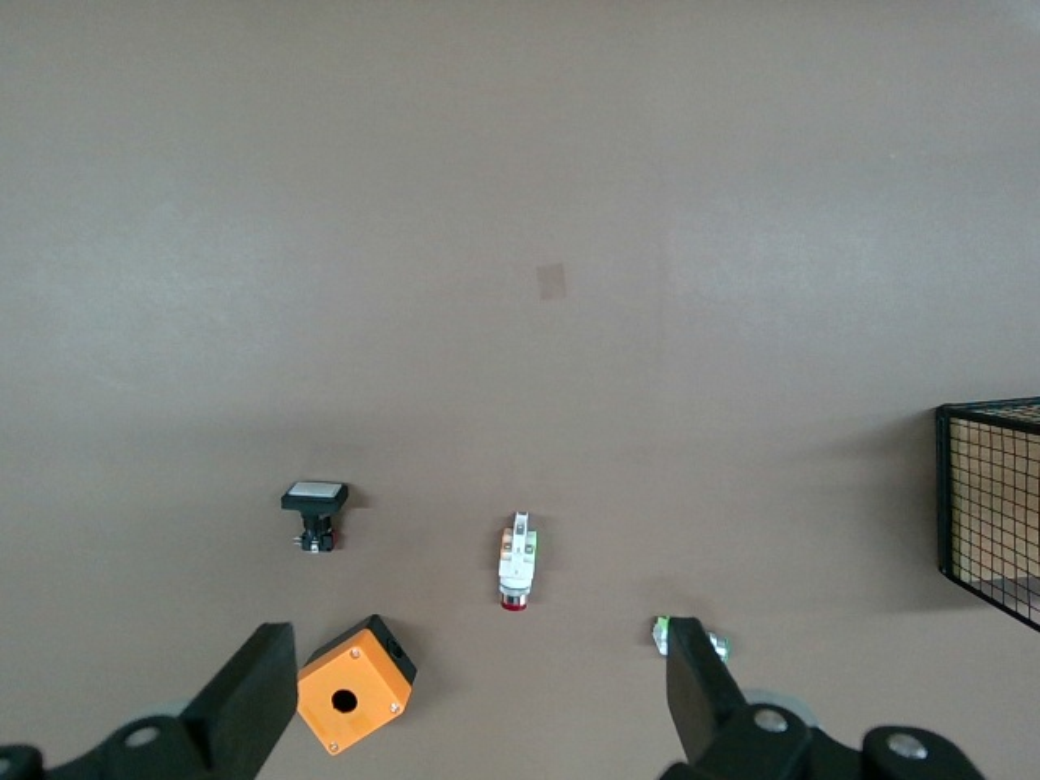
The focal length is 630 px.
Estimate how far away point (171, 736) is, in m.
0.103
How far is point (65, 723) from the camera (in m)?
0.601
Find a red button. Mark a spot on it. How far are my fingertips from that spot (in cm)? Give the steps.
Where the fingertips would meet: at (485, 635), depth ~ 16.4 cm
Red button: at (515, 561), depth ~ 54.1 cm
Ahead = object depth - fingertip depth = 54.1 - 16.4 = 37.7 cm
Right of the fingertips ~ 0.2 cm
Down from the fingertips ~ 7.9 cm
Distance = sqrt(ahead**2 + right**2 + down**2) = sqrt(37.7**2 + 0.2**2 + 7.9**2) = 38.5 cm
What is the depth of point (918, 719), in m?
0.587
